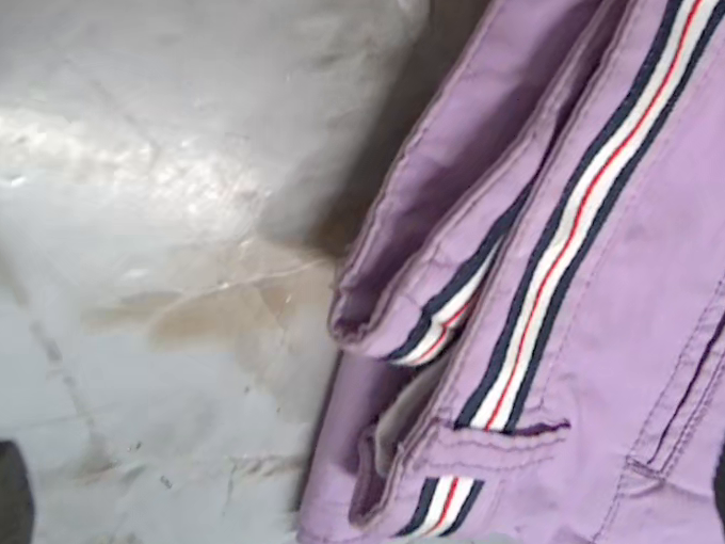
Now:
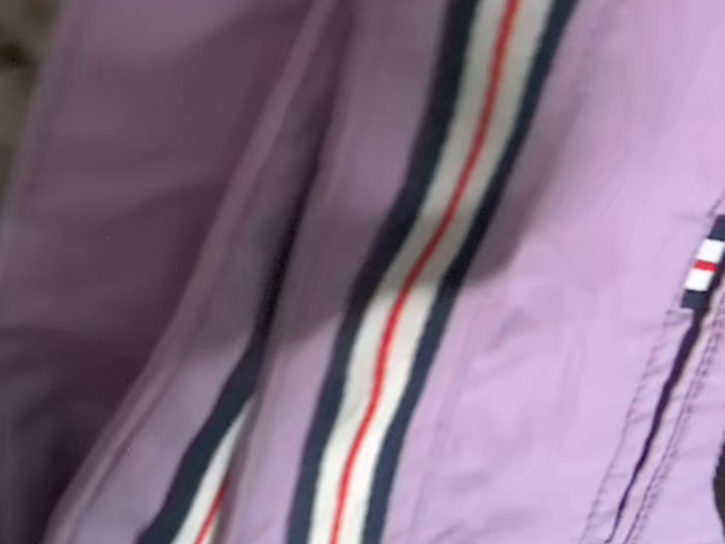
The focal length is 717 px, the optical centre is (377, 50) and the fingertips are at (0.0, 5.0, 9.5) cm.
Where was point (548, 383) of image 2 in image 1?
[642, 294]
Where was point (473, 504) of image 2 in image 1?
[586, 363]
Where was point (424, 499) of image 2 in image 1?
[568, 337]
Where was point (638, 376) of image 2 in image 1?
[691, 326]
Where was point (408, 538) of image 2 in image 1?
[554, 362]
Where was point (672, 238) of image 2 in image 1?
out of view
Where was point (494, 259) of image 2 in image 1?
[645, 171]
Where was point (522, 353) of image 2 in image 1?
[638, 256]
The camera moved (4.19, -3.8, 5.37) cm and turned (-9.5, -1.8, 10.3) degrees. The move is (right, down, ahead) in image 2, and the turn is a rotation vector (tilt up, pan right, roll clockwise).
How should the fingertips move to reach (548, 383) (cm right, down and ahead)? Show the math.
Same point in image 1: (642, 294)
Lens distortion: small
Without the rotation = (642, 294) rotated by (9.5, 1.8, -10.3) degrees = (686, 119)
Disparity in y = 119 - 383 = -264 px
Pixels from centre = 119 - 50 = 69 px
Depth = (focal length × move down - pixels from centre × move ahead) / disparity = (717 × (-3.8) - 69 × 5.37) / (-264) = (-2724.6 - 370.53) / (-264) = -3095.13 / (-264) = 11.7 cm
Right of the camera ≈ 2.8 cm
Down from the camera ≈ 5.1 cm
From the fingertips = (right, down, depth) - fingertips = (2.8, 5.1, 11.7) - (0.0, 5.0, 9.5) = (2.8, 0.1, 2.2) cm
If I closed now, would that point be between the fingertips? no
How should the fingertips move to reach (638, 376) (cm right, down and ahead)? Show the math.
Same point in image 1: (691, 326)
Lens distortion: small
Without the rotation = (691, 326) rotated by (9.5, 1.8, -10.3) degrees = (737, 141)
Disparity in y = 141 - 376 = -235 px
Pixels from centre = 141 - 50 = 91 px
Depth = (focal length × move down - pixels from centre × move ahead) / disparity = (717 × (-3.8) - 91 × 5.37) / (-235) = (-2724.6 - 488.67) / (-235) = -3213.27 / (-235) = 13.7 cm
Right of the camera ≈ 5.0 cm
Down from the camera ≈ 5.8 cm
From the fingertips = (right, down, depth) - fingertips = (5.0, 5.8, 13.7) - (0.0, 5.0, 9.5) = (5.0, 0.8, 4.2) cm
If I closed now, would that point be between the fingertips? no
